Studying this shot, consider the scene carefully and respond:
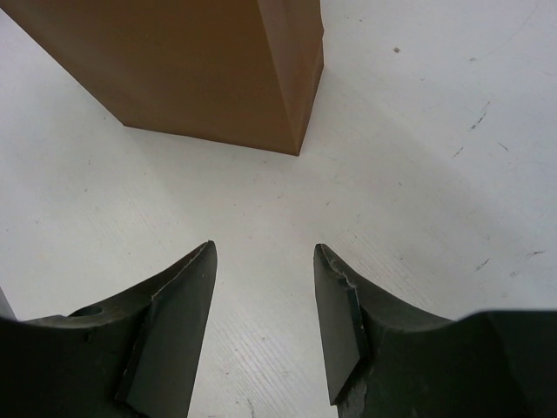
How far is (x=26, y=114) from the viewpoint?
42.3 cm

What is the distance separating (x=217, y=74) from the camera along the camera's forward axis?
0.235 metres

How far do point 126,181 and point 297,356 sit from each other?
0.253 metres

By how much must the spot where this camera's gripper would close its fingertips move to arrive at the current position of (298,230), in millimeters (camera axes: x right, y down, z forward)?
(24, -1, 172)

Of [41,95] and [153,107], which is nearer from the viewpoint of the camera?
[153,107]

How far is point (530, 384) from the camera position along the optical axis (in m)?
0.029

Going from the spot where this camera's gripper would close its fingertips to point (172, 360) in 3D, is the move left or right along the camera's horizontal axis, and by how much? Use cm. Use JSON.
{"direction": "left", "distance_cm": 2.2}

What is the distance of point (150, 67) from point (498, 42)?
1.087ft

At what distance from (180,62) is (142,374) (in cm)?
21.6

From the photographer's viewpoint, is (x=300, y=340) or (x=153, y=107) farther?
(x=153, y=107)

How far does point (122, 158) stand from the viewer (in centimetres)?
37.9

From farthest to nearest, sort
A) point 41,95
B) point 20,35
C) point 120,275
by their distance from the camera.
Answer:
point 20,35 > point 41,95 > point 120,275

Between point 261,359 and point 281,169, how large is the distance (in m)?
0.178

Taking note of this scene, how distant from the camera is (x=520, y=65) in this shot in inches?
12.82

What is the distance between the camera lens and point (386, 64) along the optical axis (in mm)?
351

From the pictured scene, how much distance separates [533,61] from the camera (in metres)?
0.324

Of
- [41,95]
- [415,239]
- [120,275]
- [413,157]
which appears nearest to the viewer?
[415,239]

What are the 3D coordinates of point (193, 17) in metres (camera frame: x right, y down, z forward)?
(-0.047, -0.109, 0.187)

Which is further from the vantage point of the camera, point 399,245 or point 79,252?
point 79,252

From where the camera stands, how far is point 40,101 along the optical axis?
1.393 ft

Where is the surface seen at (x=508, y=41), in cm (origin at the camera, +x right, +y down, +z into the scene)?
(22.8, -17.1, 33.4)

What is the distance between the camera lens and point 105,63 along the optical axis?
26.2 cm

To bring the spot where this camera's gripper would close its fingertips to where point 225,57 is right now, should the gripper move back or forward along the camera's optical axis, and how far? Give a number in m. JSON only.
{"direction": "forward", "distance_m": 0.065}

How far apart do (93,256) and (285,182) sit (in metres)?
0.214

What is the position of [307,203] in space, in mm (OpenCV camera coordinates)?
(28, -10, 327)

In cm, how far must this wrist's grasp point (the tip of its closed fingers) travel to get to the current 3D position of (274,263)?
17.0

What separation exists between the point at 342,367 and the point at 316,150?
27.4 cm
